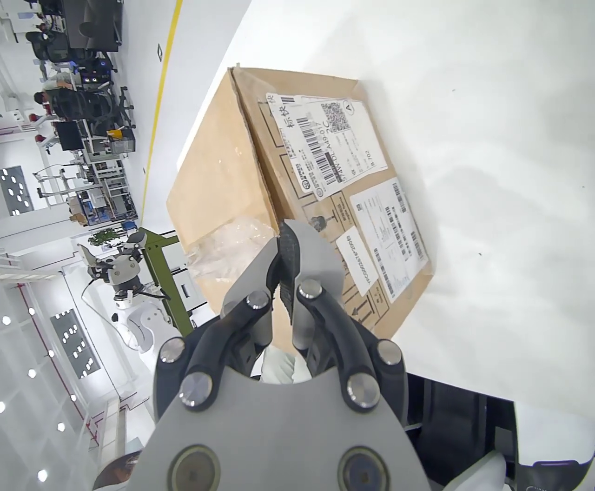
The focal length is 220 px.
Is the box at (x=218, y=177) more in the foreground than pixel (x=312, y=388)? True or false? false
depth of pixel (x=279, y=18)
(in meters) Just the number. 0.272
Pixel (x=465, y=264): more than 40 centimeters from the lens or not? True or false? false
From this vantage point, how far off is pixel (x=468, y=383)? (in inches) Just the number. 10.4
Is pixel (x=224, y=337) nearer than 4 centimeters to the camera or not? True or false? false
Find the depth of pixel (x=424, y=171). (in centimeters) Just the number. 22.2
